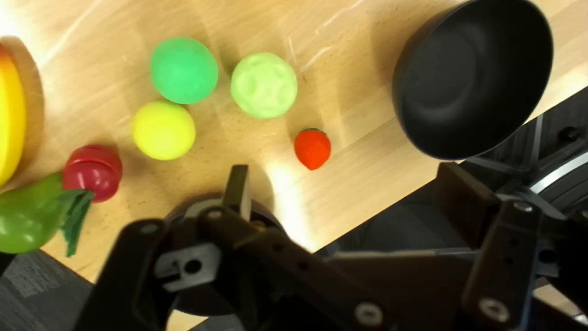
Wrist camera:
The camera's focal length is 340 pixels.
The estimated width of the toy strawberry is 1.6 in.
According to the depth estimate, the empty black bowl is 15.6 in from the camera.
